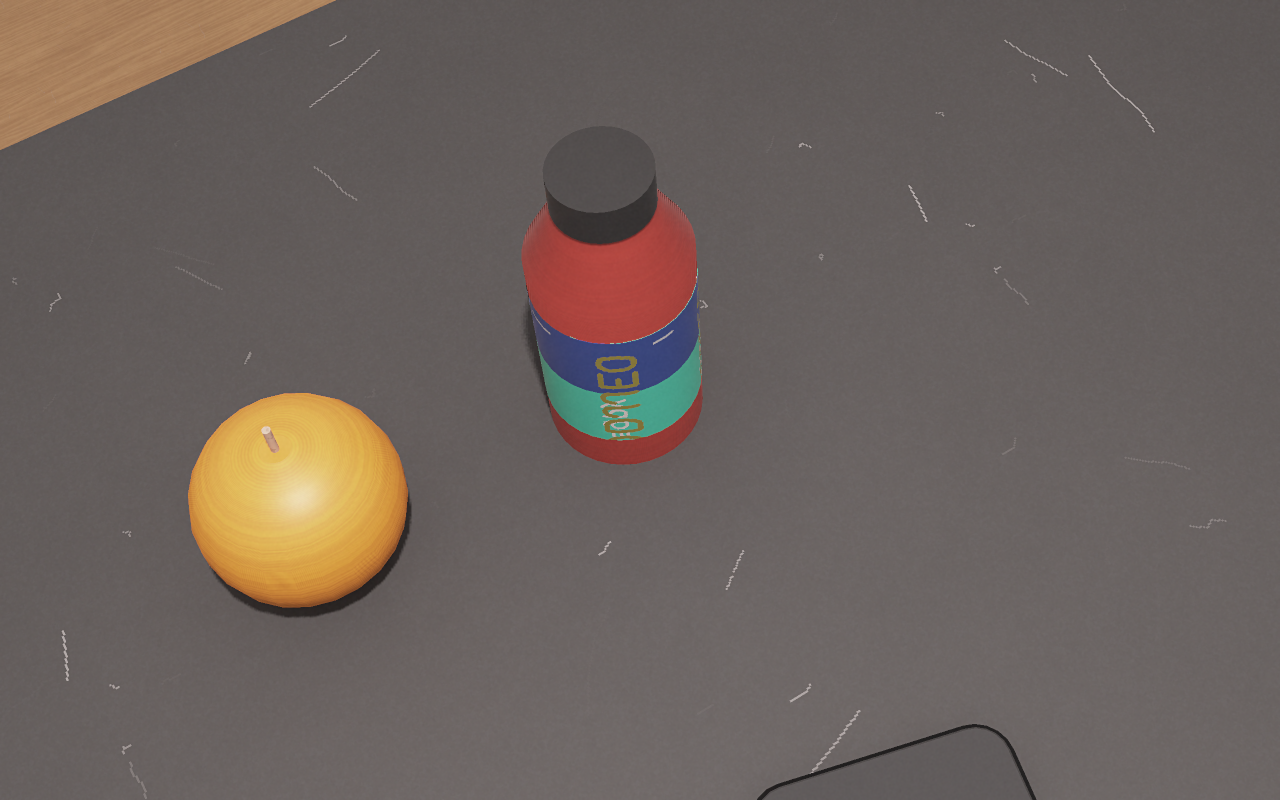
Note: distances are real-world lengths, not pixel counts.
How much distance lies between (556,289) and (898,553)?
0.439 feet

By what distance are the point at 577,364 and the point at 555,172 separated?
6.3cm

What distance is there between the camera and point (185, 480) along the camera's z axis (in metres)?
0.514

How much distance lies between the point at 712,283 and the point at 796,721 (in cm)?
15.7

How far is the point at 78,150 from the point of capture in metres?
0.593

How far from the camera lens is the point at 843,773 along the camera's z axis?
44.1cm

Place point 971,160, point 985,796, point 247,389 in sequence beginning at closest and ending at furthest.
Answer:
point 985,796, point 247,389, point 971,160

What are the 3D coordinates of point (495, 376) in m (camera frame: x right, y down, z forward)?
(-0.047, -0.008, 0.529)

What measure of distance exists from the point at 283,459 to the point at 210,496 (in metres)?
0.024

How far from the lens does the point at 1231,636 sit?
46.5 cm

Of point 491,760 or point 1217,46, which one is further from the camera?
point 1217,46

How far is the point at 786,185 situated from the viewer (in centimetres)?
56.5

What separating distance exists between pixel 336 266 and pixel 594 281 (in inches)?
6.02

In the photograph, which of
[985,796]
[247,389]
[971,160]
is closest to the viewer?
[985,796]

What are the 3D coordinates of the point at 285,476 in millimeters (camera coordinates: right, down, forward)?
(-98, 21, 446)

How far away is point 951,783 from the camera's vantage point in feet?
1.438

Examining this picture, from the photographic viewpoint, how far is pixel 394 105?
1.957 ft

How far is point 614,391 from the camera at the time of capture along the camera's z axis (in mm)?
472

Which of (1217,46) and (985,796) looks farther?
(1217,46)

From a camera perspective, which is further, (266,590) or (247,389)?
(247,389)

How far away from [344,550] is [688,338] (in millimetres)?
116

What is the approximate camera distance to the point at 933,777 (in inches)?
17.30

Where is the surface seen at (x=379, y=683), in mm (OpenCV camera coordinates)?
(-76, 83, 472)
